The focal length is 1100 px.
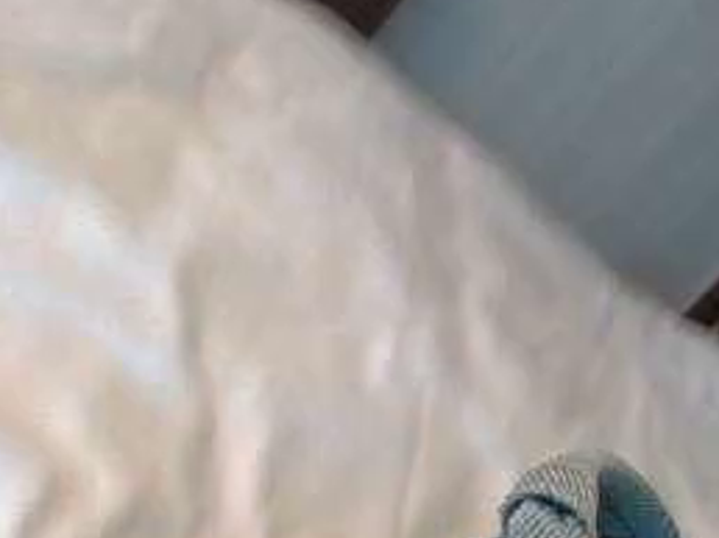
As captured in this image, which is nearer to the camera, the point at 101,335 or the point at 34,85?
the point at 101,335

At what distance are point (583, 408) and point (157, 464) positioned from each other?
622 mm

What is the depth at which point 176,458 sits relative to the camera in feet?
1.870

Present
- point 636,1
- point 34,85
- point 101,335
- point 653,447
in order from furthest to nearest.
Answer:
1. point 636,1
2. point 653,447
3. point 34,85
4. point 101,335

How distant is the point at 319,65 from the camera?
140.9 centimetres

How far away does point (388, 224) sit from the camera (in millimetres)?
1046

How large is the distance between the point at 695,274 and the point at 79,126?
3497mm

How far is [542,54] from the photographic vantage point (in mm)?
3658

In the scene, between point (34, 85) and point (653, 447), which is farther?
point (653, 447)

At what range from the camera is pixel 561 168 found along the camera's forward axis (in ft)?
12.523

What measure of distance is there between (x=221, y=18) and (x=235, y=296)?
633mm

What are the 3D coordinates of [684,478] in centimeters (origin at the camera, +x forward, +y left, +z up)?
(114.5, -34.9, -22.5)

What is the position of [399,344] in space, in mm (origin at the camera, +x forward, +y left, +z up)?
(823, -31, -57)

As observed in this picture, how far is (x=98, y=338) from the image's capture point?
1.940 feet

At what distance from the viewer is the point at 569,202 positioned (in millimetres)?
3860

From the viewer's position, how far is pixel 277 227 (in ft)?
2.870

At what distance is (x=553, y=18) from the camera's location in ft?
11.848

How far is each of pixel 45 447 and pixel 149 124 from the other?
43.2cm

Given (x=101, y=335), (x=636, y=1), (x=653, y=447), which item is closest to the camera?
(x=101, y=335)

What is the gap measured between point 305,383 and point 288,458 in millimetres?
71

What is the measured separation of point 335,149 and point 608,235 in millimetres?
2902

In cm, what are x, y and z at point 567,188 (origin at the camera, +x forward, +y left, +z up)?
(384.3, -73.6, 28.5)
